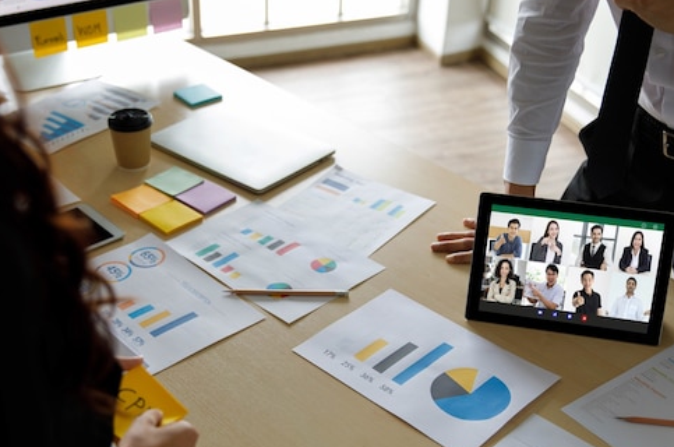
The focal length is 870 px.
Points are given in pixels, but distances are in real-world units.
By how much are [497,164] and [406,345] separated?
223 centimetres

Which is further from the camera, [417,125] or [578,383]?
[417,125]

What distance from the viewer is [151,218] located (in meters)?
1.49

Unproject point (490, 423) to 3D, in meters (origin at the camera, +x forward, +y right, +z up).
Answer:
(1.12, 0.20, -0.26)

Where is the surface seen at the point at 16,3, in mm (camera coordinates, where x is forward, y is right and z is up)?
(1733, -644, 441)

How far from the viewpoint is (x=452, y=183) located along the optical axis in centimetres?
165

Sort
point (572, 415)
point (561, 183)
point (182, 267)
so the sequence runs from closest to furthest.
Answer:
point (572, 415)
point (182, 267)
point (561, 183)

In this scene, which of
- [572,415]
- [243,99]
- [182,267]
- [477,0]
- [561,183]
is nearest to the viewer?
[572,415]

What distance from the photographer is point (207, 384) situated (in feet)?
3.83

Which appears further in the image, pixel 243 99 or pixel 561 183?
pixel 561 183

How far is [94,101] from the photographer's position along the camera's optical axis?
184cm

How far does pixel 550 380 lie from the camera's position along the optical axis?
1195 mm

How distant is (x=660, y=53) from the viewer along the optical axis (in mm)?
1481

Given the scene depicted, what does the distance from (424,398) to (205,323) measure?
344 mm

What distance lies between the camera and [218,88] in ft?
6.31

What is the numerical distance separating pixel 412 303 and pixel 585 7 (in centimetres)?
69

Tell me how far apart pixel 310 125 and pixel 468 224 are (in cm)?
47

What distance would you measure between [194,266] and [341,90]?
2.54m

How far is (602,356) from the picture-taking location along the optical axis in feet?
4.09

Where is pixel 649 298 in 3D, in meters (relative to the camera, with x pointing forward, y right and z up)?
(1.25, 0.45, -0.11)

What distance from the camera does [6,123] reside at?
0.61 m

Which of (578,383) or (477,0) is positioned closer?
(578,383)

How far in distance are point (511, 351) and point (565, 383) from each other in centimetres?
9
